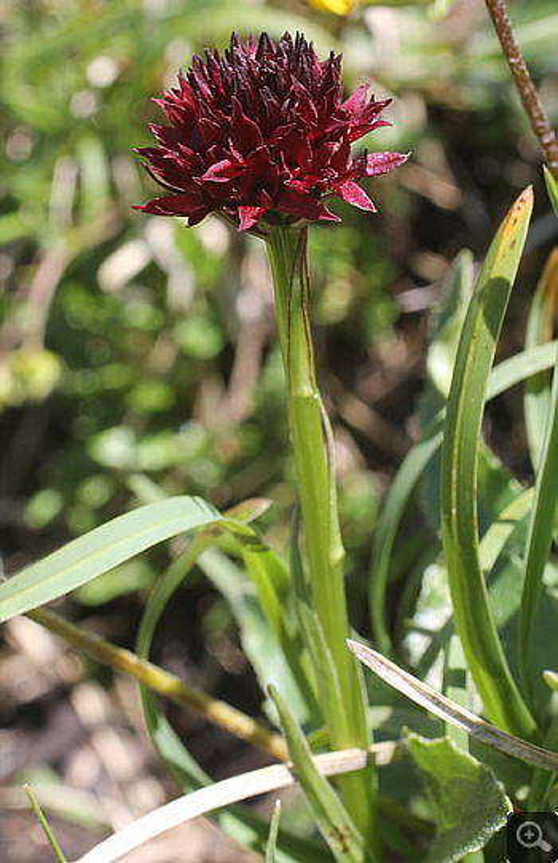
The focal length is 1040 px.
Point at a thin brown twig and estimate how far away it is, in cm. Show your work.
Pixel: (163, 681)
Edges: (29, 611), (287, 752)
Apparent size = √((287 − 29)² + (752 − 611)²) = 294 px
True size ≈ 2.9 cm
Distance from the camera = focal length × true size ÷ apparent size = 1040 × 2.9 ÷ 294 = 10.3 cm
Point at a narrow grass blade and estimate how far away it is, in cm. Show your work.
Pixel: (466, 476)
Edges: (490, 715), (528, 189)
Apparent size = √((528 − 490)² + (715 − 189)²) = 527 px
True size ≈ 4.5 cm
Distance from the camera = focal length × true size ÷ apparent size = 1040 × 4.5 ÷ 527 = 8.9 cm
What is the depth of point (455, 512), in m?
0.090
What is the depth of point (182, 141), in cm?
8.1
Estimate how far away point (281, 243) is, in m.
0.081
